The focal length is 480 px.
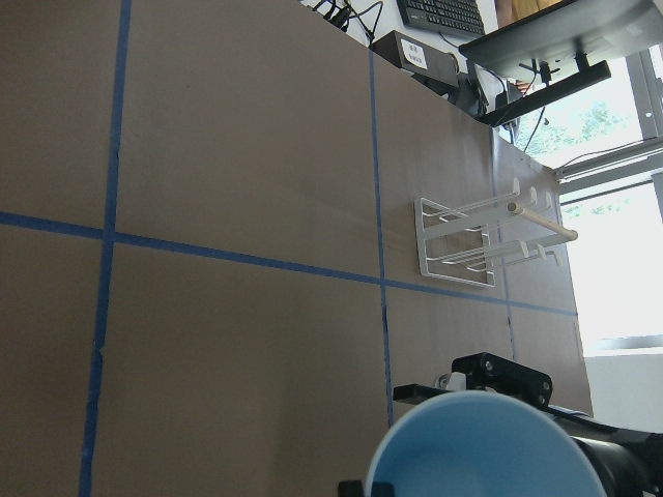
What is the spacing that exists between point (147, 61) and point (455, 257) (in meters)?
0.557

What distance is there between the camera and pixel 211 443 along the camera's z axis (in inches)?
18.49

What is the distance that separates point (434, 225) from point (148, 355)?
0.551 m

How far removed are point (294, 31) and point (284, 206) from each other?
268 millimetres

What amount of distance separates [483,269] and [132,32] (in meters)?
0.718

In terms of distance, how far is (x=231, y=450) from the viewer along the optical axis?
0.483 m

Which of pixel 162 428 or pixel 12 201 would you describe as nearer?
pixel 12 201

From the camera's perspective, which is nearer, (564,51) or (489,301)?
(489,301)

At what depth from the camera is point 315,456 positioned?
0.557 m

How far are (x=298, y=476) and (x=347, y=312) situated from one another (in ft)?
0.686

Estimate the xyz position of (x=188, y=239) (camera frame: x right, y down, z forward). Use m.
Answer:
(-0.148, -0.012, 0.496)

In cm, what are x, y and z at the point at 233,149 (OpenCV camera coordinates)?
(-11.5, -11.9, 56.2)

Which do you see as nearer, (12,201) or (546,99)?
(12,201)

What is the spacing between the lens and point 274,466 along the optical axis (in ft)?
1.690

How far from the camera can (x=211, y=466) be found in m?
0.465

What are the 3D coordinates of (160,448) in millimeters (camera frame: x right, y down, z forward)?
(-155, 178, 434)

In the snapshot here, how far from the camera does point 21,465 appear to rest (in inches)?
14.11

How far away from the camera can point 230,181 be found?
550mm

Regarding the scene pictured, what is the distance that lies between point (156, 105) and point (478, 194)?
68.7 cm

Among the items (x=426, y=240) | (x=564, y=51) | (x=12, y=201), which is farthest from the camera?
(x=564, y=51)

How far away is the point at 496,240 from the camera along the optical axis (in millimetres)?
1011

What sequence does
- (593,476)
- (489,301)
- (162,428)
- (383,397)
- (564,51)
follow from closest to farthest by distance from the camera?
(593,476) → (162,428) → (383,397) → (489,301) → (564,51)

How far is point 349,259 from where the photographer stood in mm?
668
